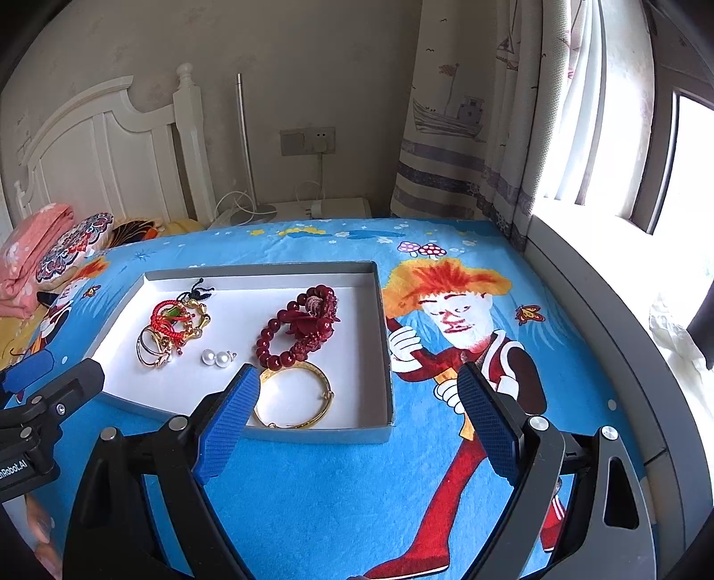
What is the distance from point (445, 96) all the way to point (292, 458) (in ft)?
2.05

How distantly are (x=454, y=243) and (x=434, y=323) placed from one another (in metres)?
0.17

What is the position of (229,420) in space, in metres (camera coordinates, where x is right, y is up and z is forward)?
(-0.044, -0.043, 0.080)

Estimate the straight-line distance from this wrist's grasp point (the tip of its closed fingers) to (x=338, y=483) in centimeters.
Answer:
8.5

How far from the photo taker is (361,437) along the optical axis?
0.499 ft

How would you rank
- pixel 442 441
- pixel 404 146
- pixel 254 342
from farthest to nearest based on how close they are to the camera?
pixel 404 146, pixel 254 342, pixel 442 441

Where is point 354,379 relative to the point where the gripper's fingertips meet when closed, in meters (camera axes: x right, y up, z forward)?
(-0.005, -0.028, 0.074)

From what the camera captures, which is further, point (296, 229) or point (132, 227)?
point (132, 227)

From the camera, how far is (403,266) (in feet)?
1.04

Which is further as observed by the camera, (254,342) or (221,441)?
(254,342)

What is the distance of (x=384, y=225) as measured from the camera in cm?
40.4

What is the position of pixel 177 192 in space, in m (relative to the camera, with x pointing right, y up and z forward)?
(-0.644, 0.365, 0.771)

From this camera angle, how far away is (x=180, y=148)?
685 millimetres

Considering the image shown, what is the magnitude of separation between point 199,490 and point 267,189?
0.94 meters

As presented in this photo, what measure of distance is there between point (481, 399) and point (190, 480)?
0.306 feet

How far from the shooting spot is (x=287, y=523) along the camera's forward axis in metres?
0.12

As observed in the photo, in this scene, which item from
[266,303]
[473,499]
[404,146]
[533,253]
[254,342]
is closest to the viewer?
[473,499]

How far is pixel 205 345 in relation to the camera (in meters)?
0.23

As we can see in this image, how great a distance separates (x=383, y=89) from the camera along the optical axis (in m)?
0.66

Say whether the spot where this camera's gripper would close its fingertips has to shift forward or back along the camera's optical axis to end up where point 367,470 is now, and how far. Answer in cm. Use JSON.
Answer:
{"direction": "forward", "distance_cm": 2.2}

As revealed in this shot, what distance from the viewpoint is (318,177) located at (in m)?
0.84

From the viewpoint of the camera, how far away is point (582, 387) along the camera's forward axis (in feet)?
0.60

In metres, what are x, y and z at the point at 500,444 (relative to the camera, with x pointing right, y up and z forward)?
(0.043, -0.045, 0.067)

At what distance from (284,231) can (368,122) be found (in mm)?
577

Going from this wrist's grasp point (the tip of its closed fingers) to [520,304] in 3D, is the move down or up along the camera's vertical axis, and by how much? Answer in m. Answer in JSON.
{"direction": "up", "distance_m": 0.026}

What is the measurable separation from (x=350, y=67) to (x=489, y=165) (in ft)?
1.78

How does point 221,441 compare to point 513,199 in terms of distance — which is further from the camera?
point 513,199
